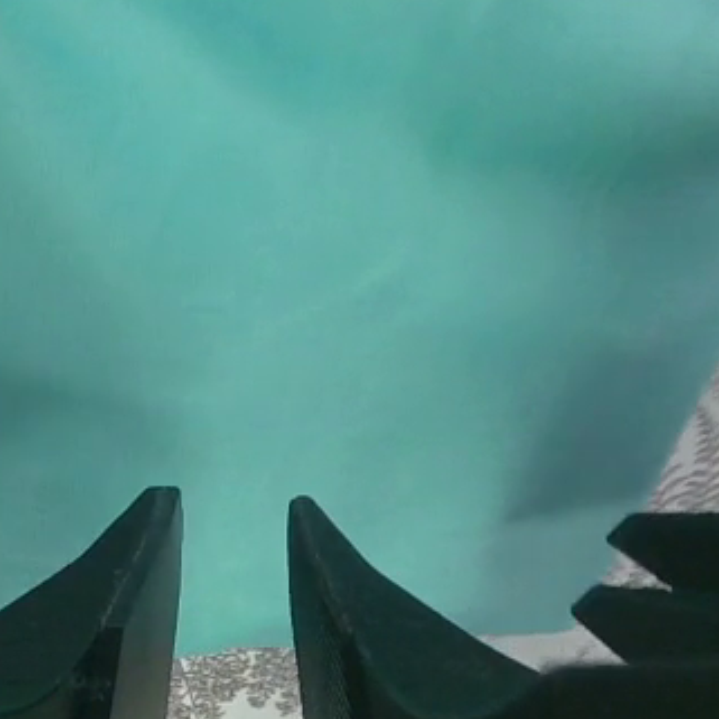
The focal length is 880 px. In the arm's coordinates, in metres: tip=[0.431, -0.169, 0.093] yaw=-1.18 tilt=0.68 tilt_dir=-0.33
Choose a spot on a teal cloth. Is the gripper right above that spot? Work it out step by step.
Teal cloth: pixel (359, 184)
Going straight down, the gripper lands at: (109, 399)
Error right in the picture ≈ 0.065 m
Error up in the picture ≈ 0.042 m
Picture right, in the arm's axes = (cos(yaw), sin(yaw)) = (cos(-1.18), sin(-1.18)) = (0.381, -0.925)
Picture up, in the arm's axes = (-sin(yaw), cos(yaw)) = (0.925, 0.381)
Move = error right × picture right + error up × picture up = 0.065 × (0.381, -0.925) + 0.042 × (0.925, 0.381) = (0.064, -0.044) m
Goal = tip + move = (0.431, -0.169) + (0.064, -0.044) = (0.495, -0.213) m
Distance to move = √(0.064² + (-0.044)²) = 0.078 m
Lined up (within 0.02 m)? 0.078 ≥ 0.02, so no
